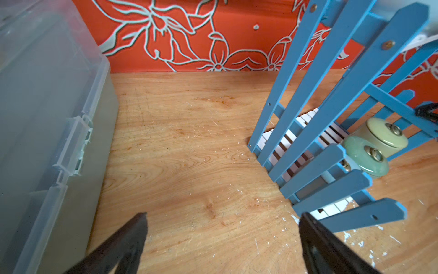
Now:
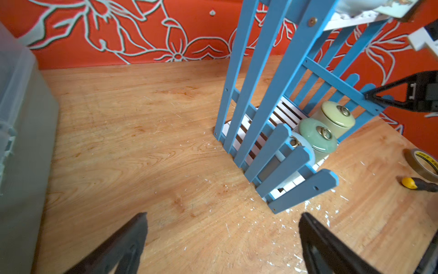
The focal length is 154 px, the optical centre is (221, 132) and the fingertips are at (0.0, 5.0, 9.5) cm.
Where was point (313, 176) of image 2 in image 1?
[371, 204]
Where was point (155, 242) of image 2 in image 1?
[186, 242]
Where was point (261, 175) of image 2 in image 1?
[300, 194]
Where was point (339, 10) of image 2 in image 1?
[420, 32]
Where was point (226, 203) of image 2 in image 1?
[256, 218]
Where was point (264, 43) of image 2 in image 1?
[323, 61]
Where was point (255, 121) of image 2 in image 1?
[301, 138]
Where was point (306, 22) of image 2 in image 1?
[380, 45]
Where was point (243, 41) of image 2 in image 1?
[297, 58]
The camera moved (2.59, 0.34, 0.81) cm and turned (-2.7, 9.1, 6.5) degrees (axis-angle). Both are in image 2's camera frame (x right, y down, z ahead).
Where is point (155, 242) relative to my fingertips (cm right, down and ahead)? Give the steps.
Match in image 1: (186, 242)
Lens distortion: small
With the camera's turn undone = (186, 242) rotated by (2.7, -9.1, -6.5) degrees = (174, 240)
Shift in x = 174 - 155 = 19 px
Pixels from centre = 174 - 221 = -47 px
Depth = (focal length * move right - pixels from centre * move ahead) / shift = (154 * 2.59 - (-47) * 0.81) / 19 = (398.86 - (-38.07)) / 19 = 436.93 / 19 = 23.0 cm
Right of the camera ~ -10.0 cm
Down from the camera ~ 15.4 cm
From the fingertips = (right, down, depth) - fingertips = (-10.0, 15.4, 23.0) - (0.0, 5.0, 9.5) = (-10.0, 10.4, 13.5) cm
Would closing now pinch that exact spot? no
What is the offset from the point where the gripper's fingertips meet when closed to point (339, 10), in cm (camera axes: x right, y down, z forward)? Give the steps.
Match in image 1: (420, 32)
Lens distortion: small
With the camera's turn undone = (420, 32) rotated by (2.7, -9.1, -6.5) degrees = (360, 21)
Shift in x = 360 - 339 = 21 px
Pixels from centre = 360 - 221 = 139 px
Depth = (focal length * move right - pixels from centre * move ahead) / shift = (154 * 2.59 - 139 * 0.81) / 21 = (398.86 - 112.59) / 21 = 286.27 / 21 = 13.6 cm
Right of the camera ~ 10.5 cm
Down from the camera ~ -10.2 cm
From the fingertips = (right, down, depth) - fingertips = (10.5, -10.2, 13.6) - (0.0, 5.0, 9.5) = (10.5, -15.2, 4.1) cm
Would closing now pinch that exact spot? no
